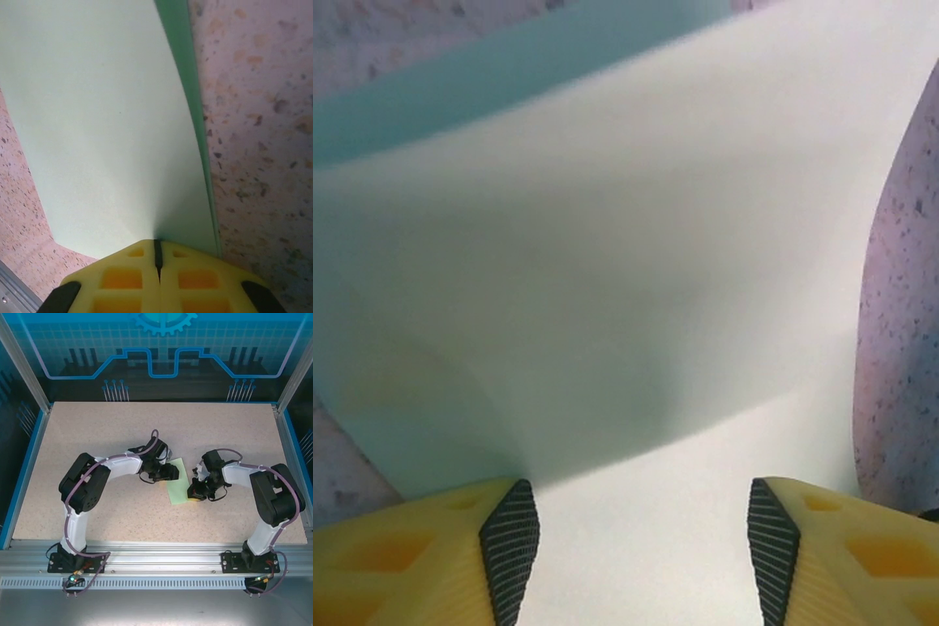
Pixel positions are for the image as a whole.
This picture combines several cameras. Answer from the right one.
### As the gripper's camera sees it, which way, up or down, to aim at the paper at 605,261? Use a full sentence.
From the wrist cam's viewpoint, getting the tool on the paper at 605,261 means going up.

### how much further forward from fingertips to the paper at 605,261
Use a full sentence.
For the fingertips to be even with the paper at 605,261, the arm must advance 2.0 cm.

